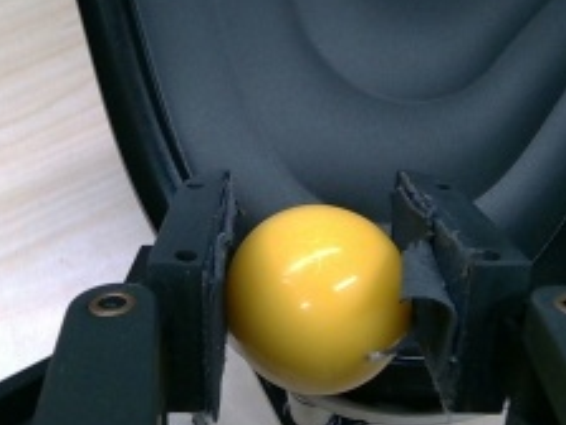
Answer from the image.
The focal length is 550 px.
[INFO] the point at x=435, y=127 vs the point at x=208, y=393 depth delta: 8 cm
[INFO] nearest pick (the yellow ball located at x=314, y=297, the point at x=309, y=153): the yellow ball located at x=314, y=297
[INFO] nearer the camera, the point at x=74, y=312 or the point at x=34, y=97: the point at x=74, y=312
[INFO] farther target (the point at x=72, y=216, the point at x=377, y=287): the point at x=72, y=216
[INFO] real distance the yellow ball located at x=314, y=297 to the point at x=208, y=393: 2 cm
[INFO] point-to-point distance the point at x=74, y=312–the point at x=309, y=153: 9 cm
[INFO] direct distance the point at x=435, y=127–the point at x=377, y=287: 8 cm
